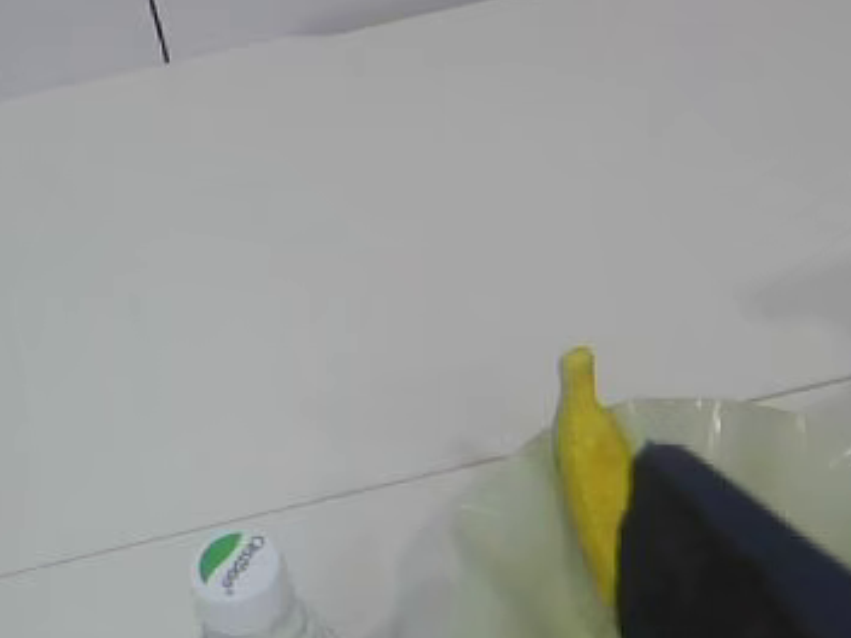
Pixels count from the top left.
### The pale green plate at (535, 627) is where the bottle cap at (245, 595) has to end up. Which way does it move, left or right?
right

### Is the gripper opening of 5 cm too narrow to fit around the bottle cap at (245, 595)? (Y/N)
N

